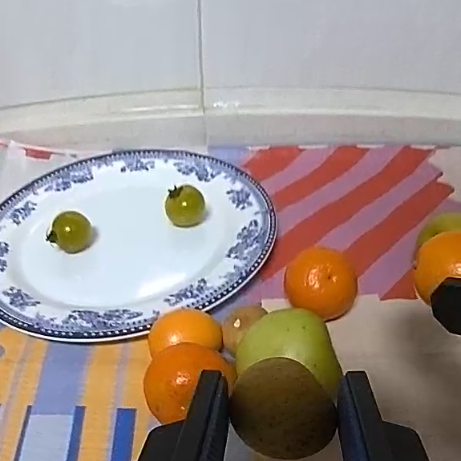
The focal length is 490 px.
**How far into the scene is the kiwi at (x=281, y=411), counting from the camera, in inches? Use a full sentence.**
From where the picture was taken, the kiwi at (x=281, y=411) is about 4.4 in away.

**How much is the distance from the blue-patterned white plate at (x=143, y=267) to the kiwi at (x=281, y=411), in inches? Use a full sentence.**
From the blue-patterned white plate at (x=143, y=267) to the kiwi at (x=281, y=411) it is 8.6 in.

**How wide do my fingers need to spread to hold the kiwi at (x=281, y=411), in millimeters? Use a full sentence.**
The width of the kiwi at (x=281, y=411) is 23 mm.

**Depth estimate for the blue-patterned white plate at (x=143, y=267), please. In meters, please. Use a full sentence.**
From the viewpoint of this photo, the blue-patterned white plate at (x=143, y=267) is 0.308 m away.

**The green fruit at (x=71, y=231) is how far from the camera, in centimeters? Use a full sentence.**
Relative to the camera, the green fruit at (x=71, y=231) sits at a depth of 30.6 cm.

